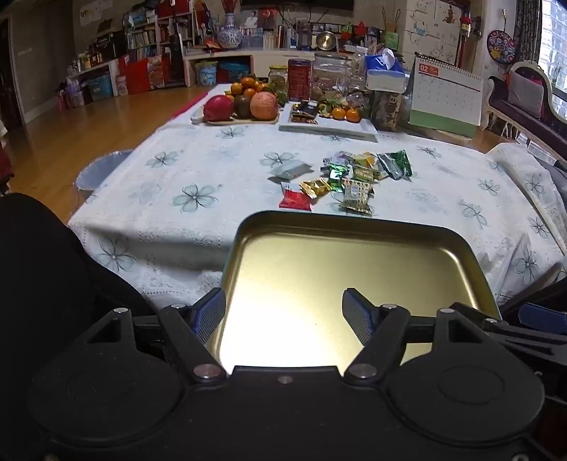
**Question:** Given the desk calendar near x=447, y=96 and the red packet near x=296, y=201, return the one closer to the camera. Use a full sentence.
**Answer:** In the comparison between the desk calendar near x=447, y=96 and the red packet near x=296, y=201, the closer to the camera is the red packet.

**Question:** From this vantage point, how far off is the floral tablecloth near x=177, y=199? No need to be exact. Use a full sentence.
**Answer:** Seen from the camera, the floral tablecloth near x=177, y=199 lies at a depth of 41 centimeters.

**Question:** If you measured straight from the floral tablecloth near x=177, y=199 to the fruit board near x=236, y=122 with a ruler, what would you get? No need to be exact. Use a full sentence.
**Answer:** From the floral tablecloth near x=177, y=199 to the fruit board near x=236, y=122 it is 33 centimeters.

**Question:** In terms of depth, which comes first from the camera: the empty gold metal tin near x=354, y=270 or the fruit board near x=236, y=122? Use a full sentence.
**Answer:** In the depth comparison of the empty gold metal tin near x=354, y=270 and the fruit board near x=236, y=122, the closer one is the empty gold metal tin.

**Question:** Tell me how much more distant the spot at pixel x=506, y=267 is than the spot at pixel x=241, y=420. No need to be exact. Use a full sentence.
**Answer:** From the camera, the spot at pixel x=506, y=267 is more distant than the spot at pixel x=241, y=420 by 26 centimeters.

